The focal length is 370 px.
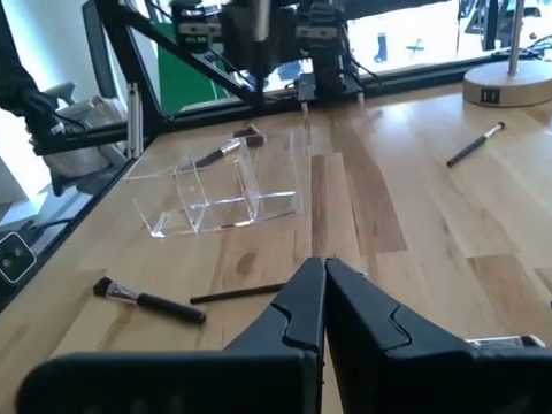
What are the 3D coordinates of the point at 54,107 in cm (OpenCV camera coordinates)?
(-46.4, -20.9, 80.0)

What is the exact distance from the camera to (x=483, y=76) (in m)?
0.58

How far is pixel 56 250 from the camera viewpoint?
464 mm

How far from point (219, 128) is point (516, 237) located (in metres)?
0.55

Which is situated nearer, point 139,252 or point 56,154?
point 139,252

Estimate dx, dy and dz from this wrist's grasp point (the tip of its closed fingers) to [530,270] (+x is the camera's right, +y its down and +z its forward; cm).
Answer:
(18.4, 3.1, 17.1)

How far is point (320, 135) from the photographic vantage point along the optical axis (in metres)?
0.60

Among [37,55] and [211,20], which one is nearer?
[211,20]

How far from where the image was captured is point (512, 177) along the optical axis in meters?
0.39

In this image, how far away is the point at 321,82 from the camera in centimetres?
70.6

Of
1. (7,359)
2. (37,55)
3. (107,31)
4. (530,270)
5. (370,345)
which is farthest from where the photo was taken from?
(37,55)

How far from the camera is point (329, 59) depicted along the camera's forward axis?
68.1cm

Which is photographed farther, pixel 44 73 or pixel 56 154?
pixel 44 73

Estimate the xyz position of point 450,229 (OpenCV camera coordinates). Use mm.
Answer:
(164, 21, 341)

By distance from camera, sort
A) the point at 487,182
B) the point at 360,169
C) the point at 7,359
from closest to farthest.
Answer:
1. the point at 7,359
2. the point at 487,182
3. the point at 360,169

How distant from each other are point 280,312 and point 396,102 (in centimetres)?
65.3

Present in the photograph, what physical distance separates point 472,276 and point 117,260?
355 millimetres

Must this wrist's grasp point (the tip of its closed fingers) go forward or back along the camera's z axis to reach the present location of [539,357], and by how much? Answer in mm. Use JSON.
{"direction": "back", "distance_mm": 74}

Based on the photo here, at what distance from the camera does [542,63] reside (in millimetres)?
571

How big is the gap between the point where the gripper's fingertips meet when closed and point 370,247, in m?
0.25

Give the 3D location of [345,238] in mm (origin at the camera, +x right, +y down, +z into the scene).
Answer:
(69, 31, 364)

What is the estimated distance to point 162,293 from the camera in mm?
354

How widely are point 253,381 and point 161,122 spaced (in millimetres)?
780

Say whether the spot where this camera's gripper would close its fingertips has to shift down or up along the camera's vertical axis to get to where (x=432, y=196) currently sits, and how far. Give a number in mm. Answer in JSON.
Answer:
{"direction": "up", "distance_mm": 30}

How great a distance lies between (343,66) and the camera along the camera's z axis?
0.69 m

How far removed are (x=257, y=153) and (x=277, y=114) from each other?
0.572ft

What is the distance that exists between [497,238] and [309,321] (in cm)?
31.5
